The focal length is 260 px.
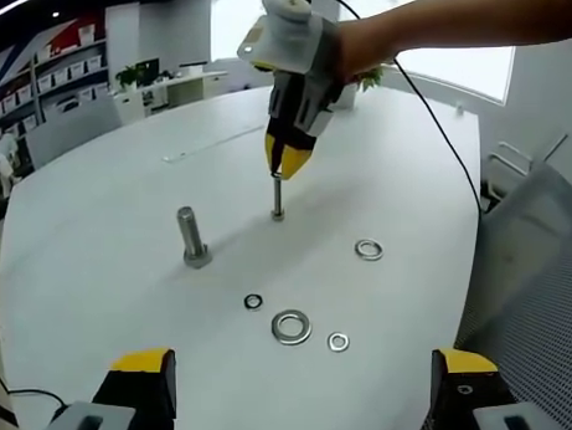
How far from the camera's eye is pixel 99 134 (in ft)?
2.626

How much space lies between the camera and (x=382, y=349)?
0.199 meters

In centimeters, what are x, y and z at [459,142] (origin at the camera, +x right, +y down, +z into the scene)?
(60.3, -27.2, 75.5)

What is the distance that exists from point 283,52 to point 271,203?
0.749ft

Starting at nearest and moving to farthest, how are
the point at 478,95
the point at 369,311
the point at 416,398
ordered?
the point at 416,398
the point at 369,311
the point at 478,95

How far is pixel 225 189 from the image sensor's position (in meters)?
0.424

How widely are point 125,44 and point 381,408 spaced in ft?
16.563

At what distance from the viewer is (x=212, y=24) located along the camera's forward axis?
10.910 ft

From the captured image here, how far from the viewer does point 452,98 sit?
2018mm

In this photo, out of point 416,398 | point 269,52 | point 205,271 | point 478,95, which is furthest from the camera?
point 478,95

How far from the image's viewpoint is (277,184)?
32.6 cm

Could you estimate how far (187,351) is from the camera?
0.196 metres

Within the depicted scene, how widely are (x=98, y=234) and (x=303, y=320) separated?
0.327 meters

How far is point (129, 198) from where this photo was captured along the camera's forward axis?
1.343 ft

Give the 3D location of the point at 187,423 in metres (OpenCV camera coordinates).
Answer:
(-0.077, 0.154, 0.142)

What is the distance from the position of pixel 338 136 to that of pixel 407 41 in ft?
1.499

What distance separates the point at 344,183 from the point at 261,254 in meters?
0.221

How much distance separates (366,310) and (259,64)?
0.823 ft

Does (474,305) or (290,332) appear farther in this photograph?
(474,305)

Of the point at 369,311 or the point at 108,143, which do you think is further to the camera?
the point at 108,143

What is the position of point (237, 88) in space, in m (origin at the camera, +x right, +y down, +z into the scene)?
(-0.738, -1.922, 3.626)

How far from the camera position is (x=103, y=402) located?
0.056m
